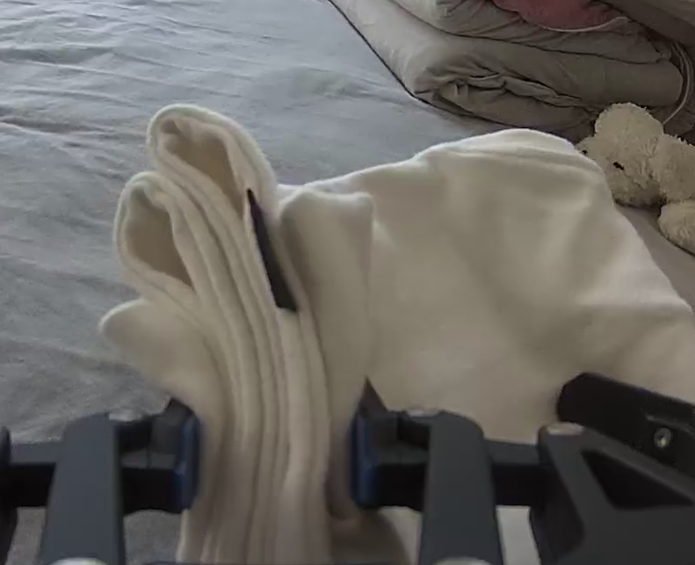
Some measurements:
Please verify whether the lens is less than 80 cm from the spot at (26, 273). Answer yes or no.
Yes.

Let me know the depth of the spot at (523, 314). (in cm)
18.6

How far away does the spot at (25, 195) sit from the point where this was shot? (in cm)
37.2

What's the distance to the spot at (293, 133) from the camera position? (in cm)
57.2

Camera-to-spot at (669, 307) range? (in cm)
17.3

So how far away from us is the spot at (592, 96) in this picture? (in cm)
82.2

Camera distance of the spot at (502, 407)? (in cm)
17.8

